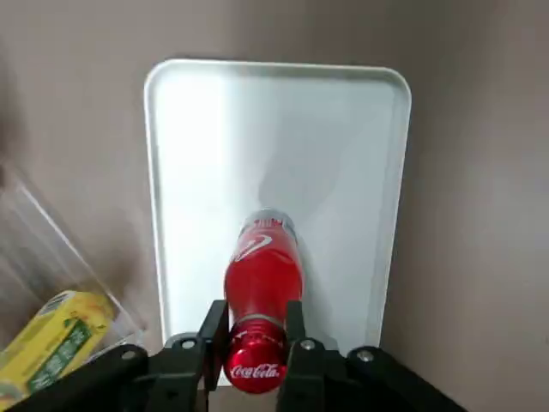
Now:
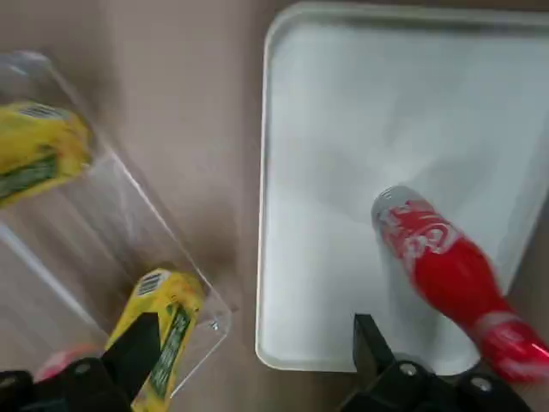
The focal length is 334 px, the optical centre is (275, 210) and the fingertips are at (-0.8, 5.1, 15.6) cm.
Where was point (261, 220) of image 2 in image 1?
[157, 240]
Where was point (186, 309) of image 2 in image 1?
[87, 324]
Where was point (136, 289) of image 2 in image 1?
[41, 310]
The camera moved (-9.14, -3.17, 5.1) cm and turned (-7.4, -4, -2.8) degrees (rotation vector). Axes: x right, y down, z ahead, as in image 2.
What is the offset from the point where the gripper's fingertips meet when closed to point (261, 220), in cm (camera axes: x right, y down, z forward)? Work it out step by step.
In image 1: (157, 240)
Lens distortion: small
Corrected for the turn = (157, 240) rotated by (7.4, 4, 2.8) degrees = (183, 191)
Disparity in x = 183 - 261 = -78 px
Pixels from centre = 183 - 275 = -92 px
Depth = (focal length * move right - pixels from centre * move ahead) / disparity = (334 * (-9.14) - (-92) * 5.1) / (-78) = (-3052.76 - (-469.2)) / (-78) = -2583.56 / (-78) = 33.1 cm
Right of the camera = (x - centre x) * depth / focal length = (261 - 275) * 33.1 / 334 = -1.4 cm
Down from the camera = (y - centre y) * depth / focal length = (220 - 210) * 33.1 / 334 = 1.0 cm
Offset = (right, down, depth) - fingertips = (-1.4, 1.0, 33.1) - (-0.8, 5.1, 15.6) = (-0.6, -4.1, 17.5) cm
Would closing now pinch that exact spot? no
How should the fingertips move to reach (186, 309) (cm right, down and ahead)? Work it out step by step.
In image 1: (87, 324)
Lens distortion: small
Corrected for the turn = (87, 324) rotated by (7.4, 4, 2.8) degrees = (118, 267)
Disparity in x = 118 - 186 = -68 px
Pixels from centre = 118 - 275 = -157 px
Depth = (focal length * move right - pixels from centre * move ahead) / disparity = (334 * (-9.14) - (-157) * 5.1) / (-68) = (-3052.76 - (-800.7)) / (-68) = -2252.06 / (-68) = 33.1 cm
Right of the camera = (x - centre x) * depth / focal length = (186 - 275) * 33.1 / 334 = -8.8 cm
Down from the camera = (y - centre y) * depth / focal length = (309 - 210) * 33.1 / 334 = 9.8 cm
Offset = (right, down, depth) - fingertips = (-8.8, 9.8, 33.1) - (-0.8, 5.1, 15.6) = (-8.0, 4.7, 17.5) cm
Would closing now pinch that exact spot? no
